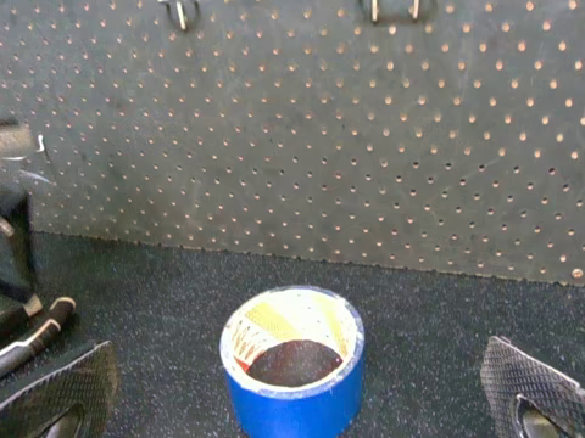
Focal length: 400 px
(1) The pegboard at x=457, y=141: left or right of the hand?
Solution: Right.
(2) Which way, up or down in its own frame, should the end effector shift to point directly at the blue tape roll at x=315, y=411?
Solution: Down.
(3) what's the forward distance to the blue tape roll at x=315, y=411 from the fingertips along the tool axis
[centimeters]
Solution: 7 cm.
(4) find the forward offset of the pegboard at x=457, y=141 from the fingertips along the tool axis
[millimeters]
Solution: 236 mm.
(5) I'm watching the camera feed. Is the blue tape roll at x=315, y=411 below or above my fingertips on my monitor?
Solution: Below.
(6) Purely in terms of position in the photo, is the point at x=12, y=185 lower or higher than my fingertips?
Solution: Higher.
